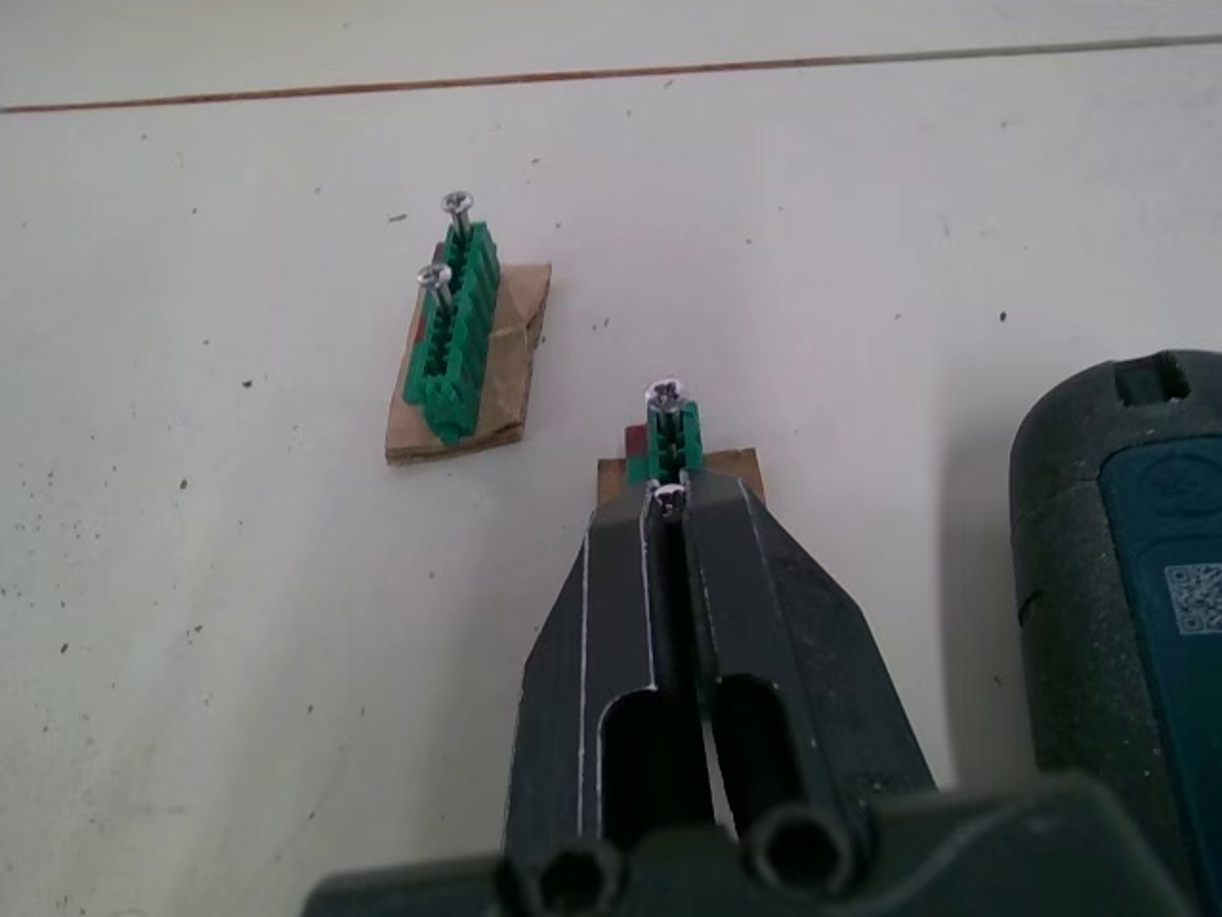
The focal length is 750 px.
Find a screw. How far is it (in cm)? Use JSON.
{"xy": [455, 201], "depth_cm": 13.9}
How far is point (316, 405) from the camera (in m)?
0.130
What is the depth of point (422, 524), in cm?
11.8
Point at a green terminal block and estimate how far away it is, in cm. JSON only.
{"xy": [447, 363], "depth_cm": 12.4}
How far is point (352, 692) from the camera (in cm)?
10.5
